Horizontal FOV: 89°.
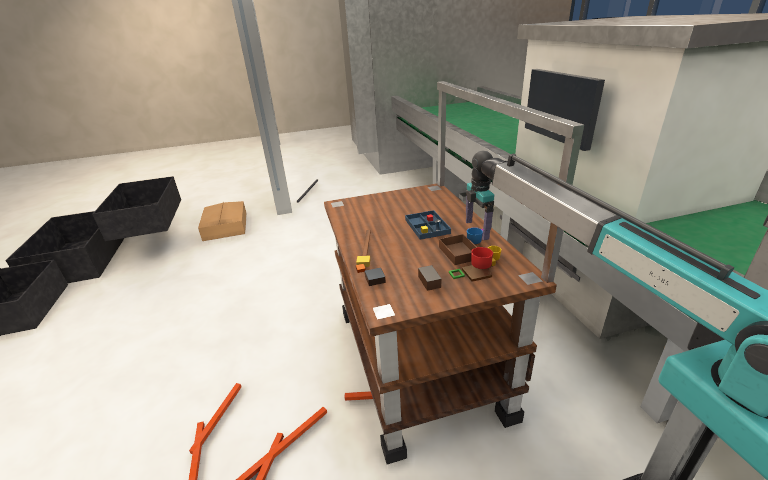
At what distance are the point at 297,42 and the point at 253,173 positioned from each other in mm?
2739

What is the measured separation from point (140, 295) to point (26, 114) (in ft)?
17.453

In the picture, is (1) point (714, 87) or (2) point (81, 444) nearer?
(1) point (714, 87)

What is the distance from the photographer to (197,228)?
4002 mm

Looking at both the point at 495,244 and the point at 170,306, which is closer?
the point at 495,244

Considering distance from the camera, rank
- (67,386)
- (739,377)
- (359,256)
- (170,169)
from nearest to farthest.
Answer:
(739,377) < (359,256) < (67,386) < (170,169)

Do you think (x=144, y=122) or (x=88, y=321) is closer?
(x=88, y=321)

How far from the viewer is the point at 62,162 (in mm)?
6381

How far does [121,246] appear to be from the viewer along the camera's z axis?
147.89 inches

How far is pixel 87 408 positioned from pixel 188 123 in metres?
5.720

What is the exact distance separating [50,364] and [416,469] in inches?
92.81

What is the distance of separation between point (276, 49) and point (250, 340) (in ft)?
18.578

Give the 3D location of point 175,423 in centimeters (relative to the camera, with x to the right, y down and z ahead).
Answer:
(-108.6, 95.5, 203.6)

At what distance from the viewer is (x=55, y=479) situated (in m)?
1.814

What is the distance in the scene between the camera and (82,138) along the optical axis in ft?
21.076

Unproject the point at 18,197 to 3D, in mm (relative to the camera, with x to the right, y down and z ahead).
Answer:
(-4750, -552, 5081)

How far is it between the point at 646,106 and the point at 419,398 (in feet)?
5.570

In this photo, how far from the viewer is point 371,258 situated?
68.17 inches

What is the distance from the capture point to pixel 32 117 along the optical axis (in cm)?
611.4

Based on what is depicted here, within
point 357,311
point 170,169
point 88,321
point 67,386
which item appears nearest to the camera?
point 357,311

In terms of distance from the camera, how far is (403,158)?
5042mm

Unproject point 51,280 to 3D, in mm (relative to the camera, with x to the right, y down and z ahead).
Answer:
(-2571, 313, 3023)

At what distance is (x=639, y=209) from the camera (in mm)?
1950
